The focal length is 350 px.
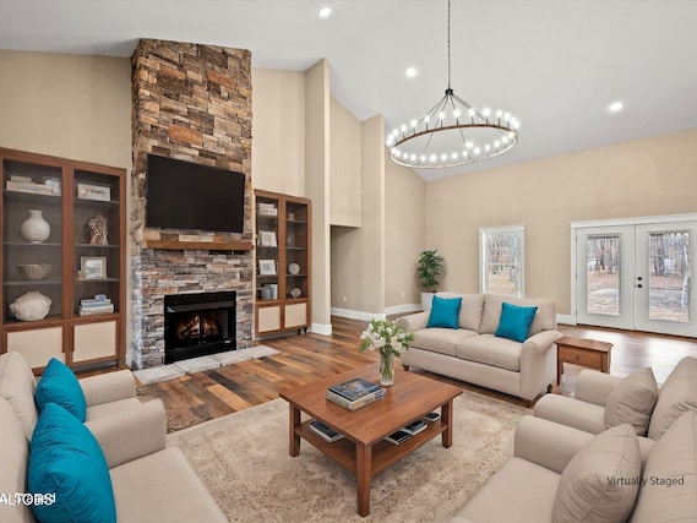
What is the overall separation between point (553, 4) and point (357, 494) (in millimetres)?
5530

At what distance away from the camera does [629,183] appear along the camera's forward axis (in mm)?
6543

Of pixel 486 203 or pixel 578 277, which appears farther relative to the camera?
pixel 486 203

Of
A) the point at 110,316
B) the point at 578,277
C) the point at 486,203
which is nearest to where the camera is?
the point at 110,316

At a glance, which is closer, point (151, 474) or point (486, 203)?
point (151, 474)

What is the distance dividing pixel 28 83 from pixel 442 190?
317 inches

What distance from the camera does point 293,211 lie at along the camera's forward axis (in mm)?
6197

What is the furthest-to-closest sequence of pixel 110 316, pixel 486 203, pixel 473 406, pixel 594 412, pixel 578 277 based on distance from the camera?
pixel 486 203 → pixel 578 277 → pixel 110 316 → pixel 473 406 → pixel 594 412

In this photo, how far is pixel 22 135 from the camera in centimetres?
368

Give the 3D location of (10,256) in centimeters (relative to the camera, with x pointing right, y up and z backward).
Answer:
(-365, 5, -363)

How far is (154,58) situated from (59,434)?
454 centimetres

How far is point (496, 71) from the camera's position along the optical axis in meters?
5.46

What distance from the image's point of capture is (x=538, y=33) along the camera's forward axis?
4711mm

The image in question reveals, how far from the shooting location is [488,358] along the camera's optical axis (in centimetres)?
345

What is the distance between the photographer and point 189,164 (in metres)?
4.40

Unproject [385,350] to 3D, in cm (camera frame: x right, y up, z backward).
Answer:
(26, -64, -253)

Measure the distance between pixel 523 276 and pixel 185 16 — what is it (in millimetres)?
7601

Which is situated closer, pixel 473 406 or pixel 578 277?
pixel 473 406

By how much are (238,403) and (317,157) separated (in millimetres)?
4293

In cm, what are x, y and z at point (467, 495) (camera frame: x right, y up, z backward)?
(68, -135, -204)

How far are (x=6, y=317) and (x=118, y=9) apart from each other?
340 cm

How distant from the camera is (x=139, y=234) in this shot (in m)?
4.11

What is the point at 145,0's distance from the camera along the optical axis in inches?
134
